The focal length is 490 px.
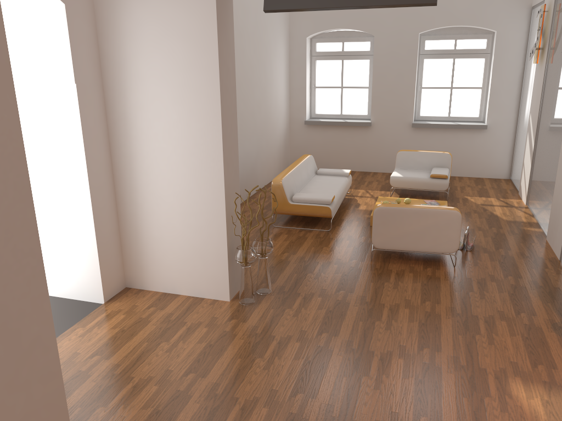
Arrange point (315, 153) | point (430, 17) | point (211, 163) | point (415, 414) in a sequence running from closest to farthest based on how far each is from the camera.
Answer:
point (415, 414) → point (211, 163) → point (430, 17) → point (315, 153)

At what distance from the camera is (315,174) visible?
8.00 m

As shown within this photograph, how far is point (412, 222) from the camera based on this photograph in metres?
5.17

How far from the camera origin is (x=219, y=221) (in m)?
4.34

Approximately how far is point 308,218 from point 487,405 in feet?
13.3

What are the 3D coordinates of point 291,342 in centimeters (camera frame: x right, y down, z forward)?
(9, 105, 387)

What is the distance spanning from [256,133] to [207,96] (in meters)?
4.15

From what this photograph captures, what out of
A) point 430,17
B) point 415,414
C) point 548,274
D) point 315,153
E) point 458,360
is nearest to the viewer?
point 415,414

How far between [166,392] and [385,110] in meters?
7.43

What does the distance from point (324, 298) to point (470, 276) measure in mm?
1625

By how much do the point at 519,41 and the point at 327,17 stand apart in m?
3.42

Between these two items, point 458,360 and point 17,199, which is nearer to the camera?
point 17,199

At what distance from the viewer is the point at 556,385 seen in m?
3.34

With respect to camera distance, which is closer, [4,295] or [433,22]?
[4,295]

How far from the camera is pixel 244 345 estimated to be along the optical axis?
384cm

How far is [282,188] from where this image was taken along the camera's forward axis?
21.0ft

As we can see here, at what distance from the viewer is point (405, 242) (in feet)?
17.2

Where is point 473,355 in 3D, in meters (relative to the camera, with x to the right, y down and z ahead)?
(1.46, 1.10, 3.68)

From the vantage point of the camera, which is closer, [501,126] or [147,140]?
[147,140]

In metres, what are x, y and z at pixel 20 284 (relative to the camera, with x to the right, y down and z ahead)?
(-1.15, 0.33, 2.15)

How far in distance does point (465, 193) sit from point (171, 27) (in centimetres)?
589

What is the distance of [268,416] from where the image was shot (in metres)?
3.07

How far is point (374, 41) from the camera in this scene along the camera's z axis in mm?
9115
